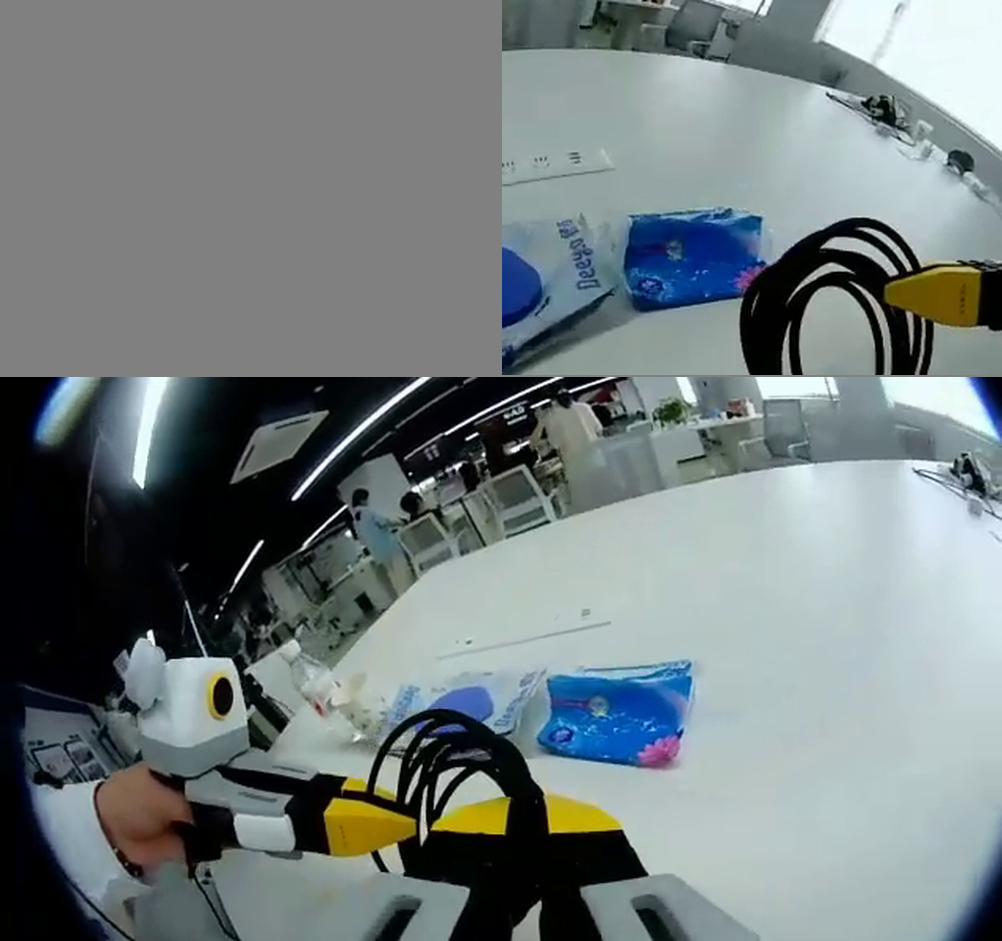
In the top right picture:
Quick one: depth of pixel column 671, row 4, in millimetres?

about 3847mm

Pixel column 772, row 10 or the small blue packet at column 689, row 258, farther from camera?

pixel column 772, row 10

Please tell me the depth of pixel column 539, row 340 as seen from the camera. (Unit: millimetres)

about 161mm

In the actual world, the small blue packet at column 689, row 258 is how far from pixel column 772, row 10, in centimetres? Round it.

about 305cm

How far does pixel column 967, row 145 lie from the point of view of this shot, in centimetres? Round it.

about 178cm

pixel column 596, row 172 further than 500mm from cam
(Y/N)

N

